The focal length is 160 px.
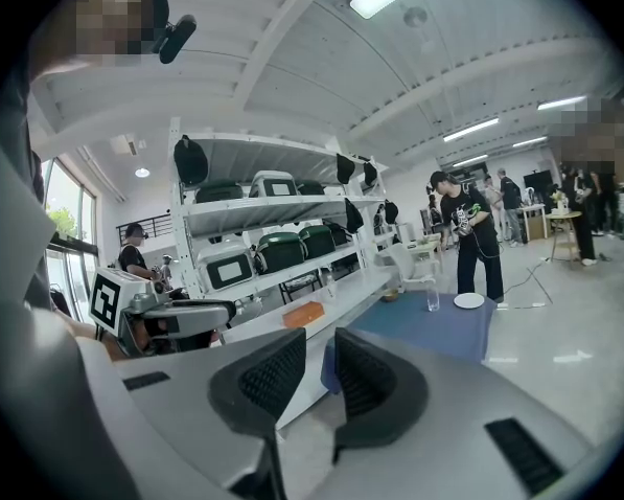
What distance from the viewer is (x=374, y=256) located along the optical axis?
218.7 centimetres

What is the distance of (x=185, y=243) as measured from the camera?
1.892 feet

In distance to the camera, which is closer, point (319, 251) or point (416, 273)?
point (319, 251)

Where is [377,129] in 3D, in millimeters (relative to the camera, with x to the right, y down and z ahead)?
(1207, -2285, 2395)

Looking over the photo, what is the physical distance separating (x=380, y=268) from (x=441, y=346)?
1.57 metres

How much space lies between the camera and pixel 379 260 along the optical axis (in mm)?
2211

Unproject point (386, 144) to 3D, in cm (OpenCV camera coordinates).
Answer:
(168.9, -245.4, 303.7)

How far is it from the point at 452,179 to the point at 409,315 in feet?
4.66

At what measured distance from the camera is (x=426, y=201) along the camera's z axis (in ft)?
13.90

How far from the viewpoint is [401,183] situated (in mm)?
4650

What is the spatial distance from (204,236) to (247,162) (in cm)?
65.5

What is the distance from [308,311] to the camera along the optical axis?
0.99 m

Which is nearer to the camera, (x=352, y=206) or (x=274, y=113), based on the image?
(x=352, y=206)

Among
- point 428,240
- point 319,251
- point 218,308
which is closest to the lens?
point 218,308

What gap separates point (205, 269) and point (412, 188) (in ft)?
18.94

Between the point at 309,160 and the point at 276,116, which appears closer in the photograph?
the point at 309,160

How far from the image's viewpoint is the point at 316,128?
2012 millimetres

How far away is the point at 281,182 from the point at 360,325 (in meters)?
1.01

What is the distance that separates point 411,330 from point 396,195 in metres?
5.44

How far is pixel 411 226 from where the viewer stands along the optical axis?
471.6 centimetres

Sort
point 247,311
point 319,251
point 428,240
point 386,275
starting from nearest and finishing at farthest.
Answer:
point 319,251, point 386,275, point 428,240, point 247,311

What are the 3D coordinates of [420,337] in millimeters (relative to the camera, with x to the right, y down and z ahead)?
(444, 361, 513)

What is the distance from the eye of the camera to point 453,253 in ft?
10.64
